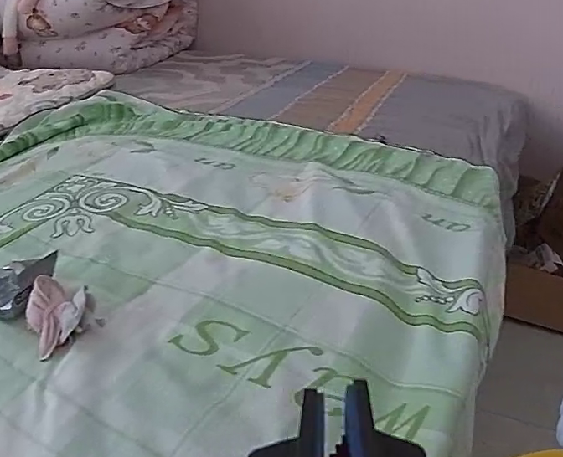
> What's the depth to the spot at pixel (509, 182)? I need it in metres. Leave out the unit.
0.995
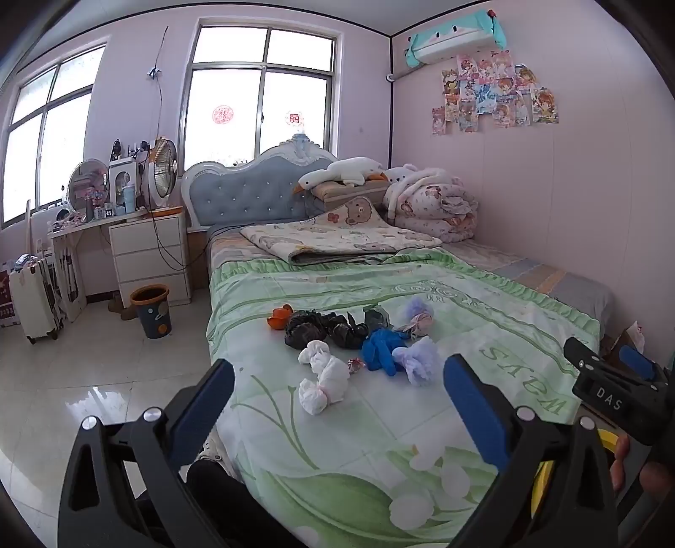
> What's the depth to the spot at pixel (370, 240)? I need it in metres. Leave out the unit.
1.257
